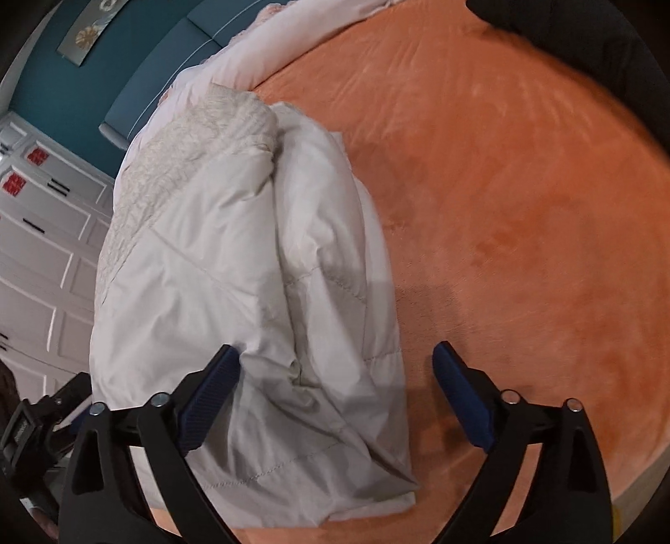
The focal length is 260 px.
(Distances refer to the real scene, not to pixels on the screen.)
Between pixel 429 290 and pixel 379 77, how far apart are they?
30.1 cm

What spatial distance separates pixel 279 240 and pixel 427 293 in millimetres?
81

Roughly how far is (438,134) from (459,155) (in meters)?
0.035

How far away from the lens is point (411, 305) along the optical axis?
134 millimetres

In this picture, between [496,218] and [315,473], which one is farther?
[496,218]

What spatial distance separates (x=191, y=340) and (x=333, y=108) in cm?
31.4

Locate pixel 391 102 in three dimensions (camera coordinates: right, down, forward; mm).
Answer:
(61, -182, 229)

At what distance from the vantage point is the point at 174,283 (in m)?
0.112

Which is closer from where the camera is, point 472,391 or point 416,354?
point 472,391

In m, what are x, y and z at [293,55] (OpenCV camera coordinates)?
(-0.120, -0.627, 0.547)

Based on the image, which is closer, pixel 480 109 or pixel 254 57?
pixel 480 109

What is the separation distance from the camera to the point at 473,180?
13.8 centimetres

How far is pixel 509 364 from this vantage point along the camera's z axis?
9.6 centimetres

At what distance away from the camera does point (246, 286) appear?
0.098 meters

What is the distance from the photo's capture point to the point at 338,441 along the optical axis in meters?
0.085

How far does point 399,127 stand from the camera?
204mm

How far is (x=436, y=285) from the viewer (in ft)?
0.428
